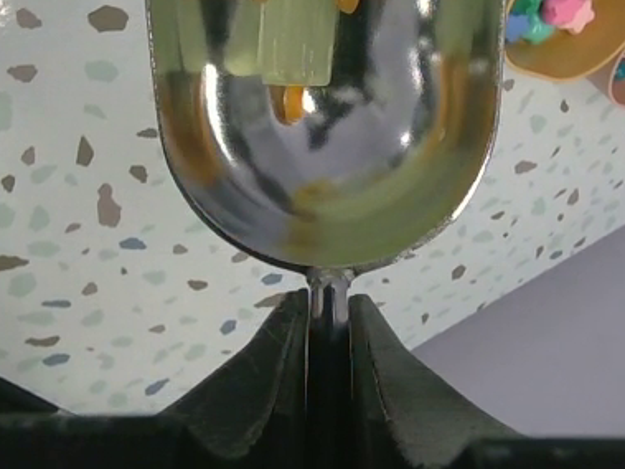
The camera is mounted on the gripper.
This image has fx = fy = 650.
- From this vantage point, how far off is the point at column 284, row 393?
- Somewhere near 8.5 centimetres.
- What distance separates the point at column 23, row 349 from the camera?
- That's 39.4 centimetres.
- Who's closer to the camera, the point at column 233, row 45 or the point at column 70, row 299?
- Pretty sure it's the point at column 233, row 45.
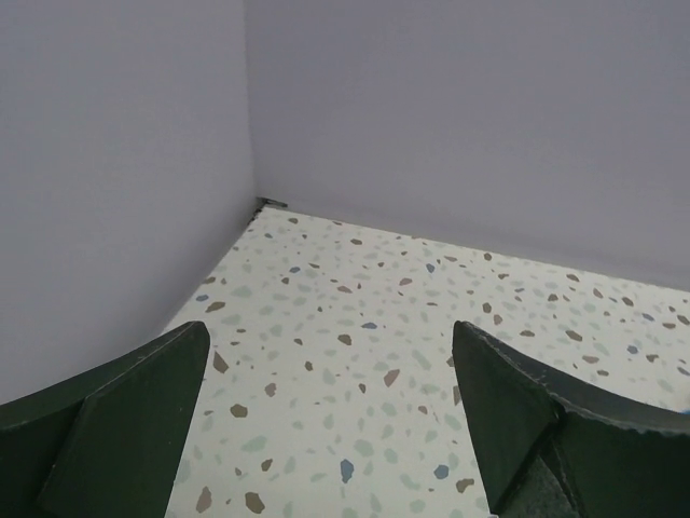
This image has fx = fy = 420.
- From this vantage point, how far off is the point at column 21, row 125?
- Somewhere near 31.7 centimetres.
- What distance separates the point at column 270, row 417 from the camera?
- That's 42.3 centimetres.
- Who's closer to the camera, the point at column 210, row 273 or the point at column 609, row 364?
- Pretty sure it's the point at column 609, row 364.
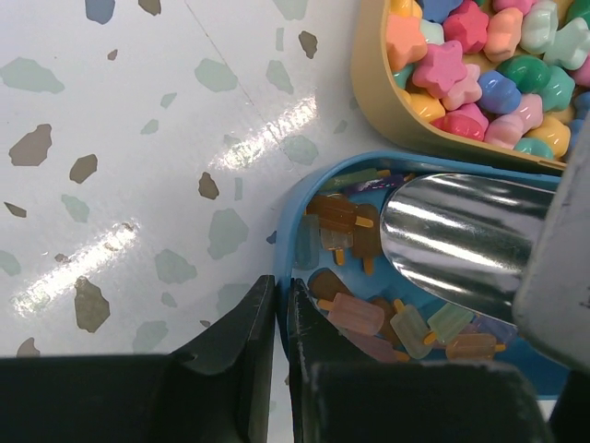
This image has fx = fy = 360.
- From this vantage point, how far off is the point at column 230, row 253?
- Somewhere near 17.0 centimetres.
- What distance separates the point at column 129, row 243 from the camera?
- That's 15.9 centimetres.
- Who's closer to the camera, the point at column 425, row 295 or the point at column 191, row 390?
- Pretty sure it's the point at column 191, row 390.
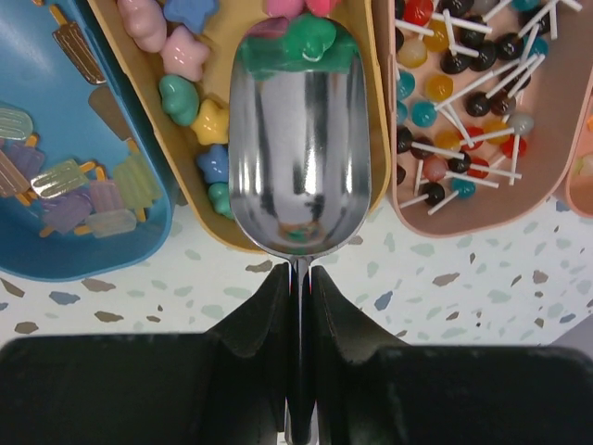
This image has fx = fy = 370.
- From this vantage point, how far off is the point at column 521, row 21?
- Somewhere near 18.3 centimetres.
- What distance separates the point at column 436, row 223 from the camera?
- That's 22.0 centimetres.
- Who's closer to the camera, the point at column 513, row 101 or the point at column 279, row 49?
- Pretty sure it's the point at column 279, row 49.
